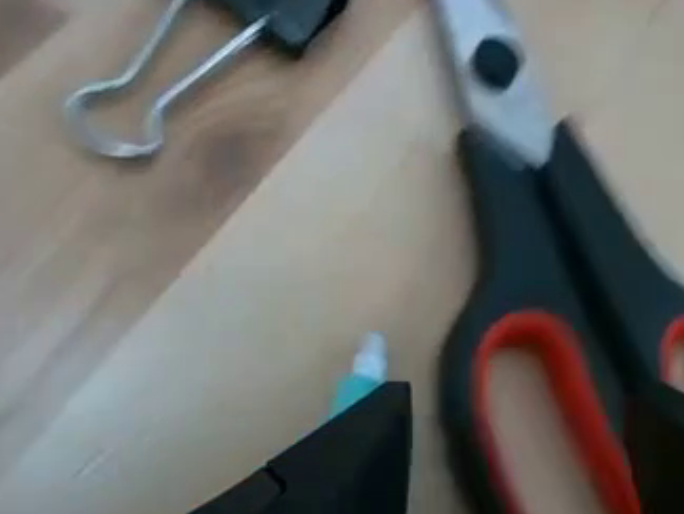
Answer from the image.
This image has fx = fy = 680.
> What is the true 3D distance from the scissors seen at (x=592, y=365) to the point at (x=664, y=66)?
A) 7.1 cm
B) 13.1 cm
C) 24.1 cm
A
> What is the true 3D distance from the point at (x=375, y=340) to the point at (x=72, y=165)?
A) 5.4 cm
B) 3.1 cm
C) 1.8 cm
A
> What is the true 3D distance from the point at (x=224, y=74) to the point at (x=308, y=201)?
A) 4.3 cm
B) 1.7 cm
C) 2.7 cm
C
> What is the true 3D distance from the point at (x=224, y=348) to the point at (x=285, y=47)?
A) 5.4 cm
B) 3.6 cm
A
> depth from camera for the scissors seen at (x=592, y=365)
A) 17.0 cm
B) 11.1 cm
B
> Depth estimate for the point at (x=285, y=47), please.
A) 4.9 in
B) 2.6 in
A
